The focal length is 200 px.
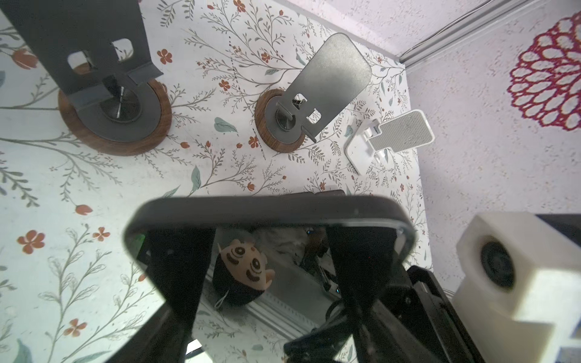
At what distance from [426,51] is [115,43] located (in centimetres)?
70.6

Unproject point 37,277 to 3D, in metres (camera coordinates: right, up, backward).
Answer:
(-0.199, -0.078, -0.171)

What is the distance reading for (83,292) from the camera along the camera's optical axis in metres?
0.185

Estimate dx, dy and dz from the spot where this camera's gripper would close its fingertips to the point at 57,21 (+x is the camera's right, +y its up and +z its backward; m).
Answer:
(-0.120, 0.135, -0.020)

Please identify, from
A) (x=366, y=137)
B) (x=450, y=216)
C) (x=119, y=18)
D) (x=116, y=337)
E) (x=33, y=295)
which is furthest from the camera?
(x=450, y=216)

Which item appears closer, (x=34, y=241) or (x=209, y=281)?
(x=209, y=281)

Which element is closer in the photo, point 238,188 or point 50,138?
point 50,138

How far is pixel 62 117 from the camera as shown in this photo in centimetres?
18.6

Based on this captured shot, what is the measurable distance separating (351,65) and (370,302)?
0.740ft

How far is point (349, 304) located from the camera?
0.071 meters

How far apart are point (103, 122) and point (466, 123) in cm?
72.8

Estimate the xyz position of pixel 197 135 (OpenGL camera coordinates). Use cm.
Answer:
(-9.3, 5.2, -25.2)

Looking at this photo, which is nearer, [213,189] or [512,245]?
[512,245]

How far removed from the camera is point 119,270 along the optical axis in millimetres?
200

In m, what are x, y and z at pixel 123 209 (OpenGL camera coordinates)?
(-0.152, -0.029, -0.207)

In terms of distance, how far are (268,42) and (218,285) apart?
349 millimetres

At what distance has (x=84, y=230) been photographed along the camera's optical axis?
0.190m

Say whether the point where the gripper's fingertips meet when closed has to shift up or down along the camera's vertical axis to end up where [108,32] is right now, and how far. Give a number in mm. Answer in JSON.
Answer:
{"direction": "up", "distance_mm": 143}

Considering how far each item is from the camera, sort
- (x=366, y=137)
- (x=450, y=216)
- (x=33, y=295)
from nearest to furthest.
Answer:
(x=33, y=295) → (x=366, y=137) → (x=450, y=216)

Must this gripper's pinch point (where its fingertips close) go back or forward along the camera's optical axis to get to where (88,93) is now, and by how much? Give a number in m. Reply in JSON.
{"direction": "forward", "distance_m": 0.058}

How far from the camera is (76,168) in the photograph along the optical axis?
0.192 m

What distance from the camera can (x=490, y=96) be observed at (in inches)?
18.64

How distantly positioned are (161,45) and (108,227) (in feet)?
0.657

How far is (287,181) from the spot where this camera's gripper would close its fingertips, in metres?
0.229

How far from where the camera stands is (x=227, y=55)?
285 millimetres

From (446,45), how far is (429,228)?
0.460 metres

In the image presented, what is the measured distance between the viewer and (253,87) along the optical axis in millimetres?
301
